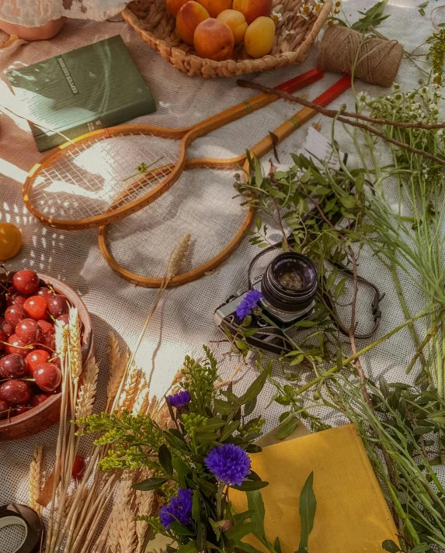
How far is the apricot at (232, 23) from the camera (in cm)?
106.2
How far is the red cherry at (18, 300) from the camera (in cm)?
73.4
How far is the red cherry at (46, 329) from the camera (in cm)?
71.2
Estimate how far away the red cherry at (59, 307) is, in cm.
70.9
